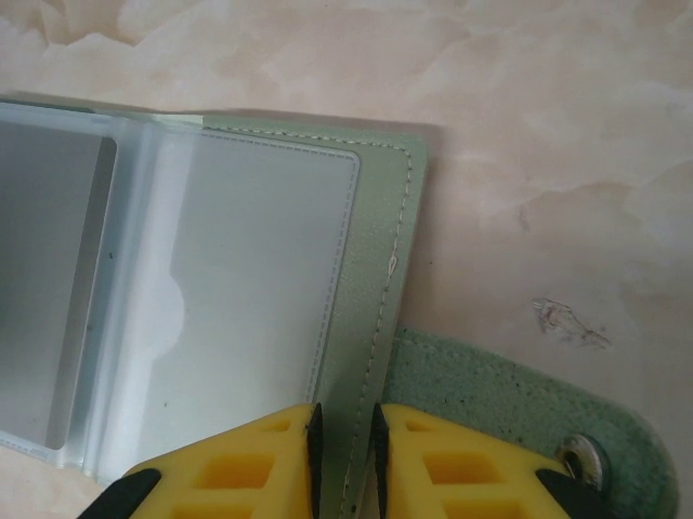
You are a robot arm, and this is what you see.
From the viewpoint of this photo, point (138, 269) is 11.1 cm away.
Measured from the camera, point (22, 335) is 11.9 cm away.
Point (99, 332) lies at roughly 11.3 cm from the camera.
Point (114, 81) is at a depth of 12.6 cm.
